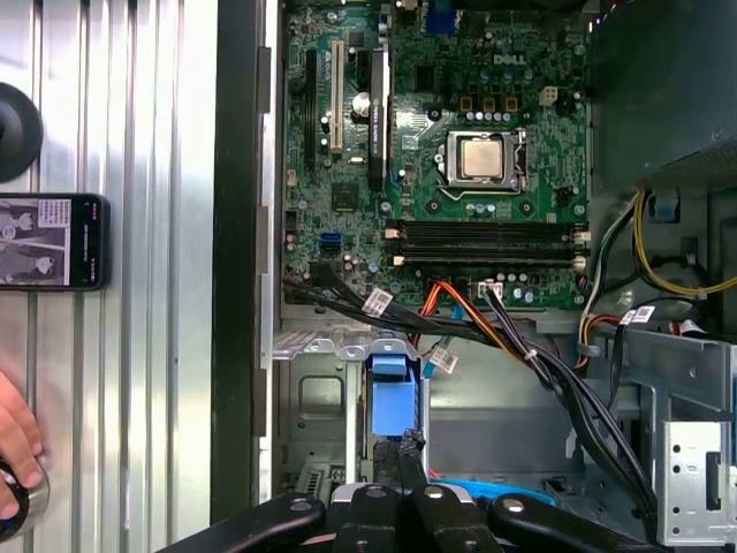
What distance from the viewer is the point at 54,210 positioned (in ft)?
1.197

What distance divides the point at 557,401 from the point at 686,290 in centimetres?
13.0

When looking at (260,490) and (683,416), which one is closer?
(260,490)

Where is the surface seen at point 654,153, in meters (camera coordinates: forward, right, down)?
(0.294, 0.186, -0.083)

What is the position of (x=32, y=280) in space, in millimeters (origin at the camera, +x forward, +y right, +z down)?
(366, -273, -1)

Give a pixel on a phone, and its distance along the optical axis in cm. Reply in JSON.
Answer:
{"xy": [51, 242], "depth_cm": 36.5}

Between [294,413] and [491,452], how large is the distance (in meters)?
0.167

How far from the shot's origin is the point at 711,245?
1.226ft

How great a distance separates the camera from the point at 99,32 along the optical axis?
1.250 ft

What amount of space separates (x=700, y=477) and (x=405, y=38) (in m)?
0.352

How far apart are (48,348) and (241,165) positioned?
0.956 ft

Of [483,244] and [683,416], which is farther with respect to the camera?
[483,244]

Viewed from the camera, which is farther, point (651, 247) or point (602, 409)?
point (651, 247)

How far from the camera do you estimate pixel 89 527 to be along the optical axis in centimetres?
37.7

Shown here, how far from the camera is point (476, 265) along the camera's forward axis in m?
0.358

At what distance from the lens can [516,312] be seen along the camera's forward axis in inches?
14.81

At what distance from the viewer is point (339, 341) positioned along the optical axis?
24.1cm

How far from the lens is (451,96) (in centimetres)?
36.4
